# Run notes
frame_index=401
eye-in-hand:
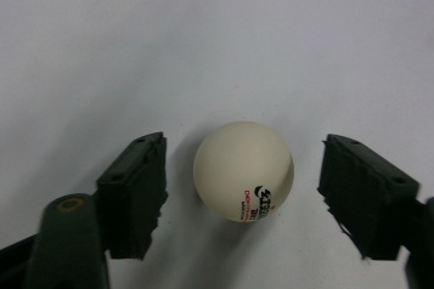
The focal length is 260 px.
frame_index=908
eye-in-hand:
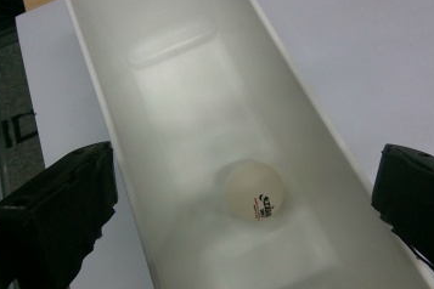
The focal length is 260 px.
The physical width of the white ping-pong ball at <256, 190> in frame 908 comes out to 38 millimetres.
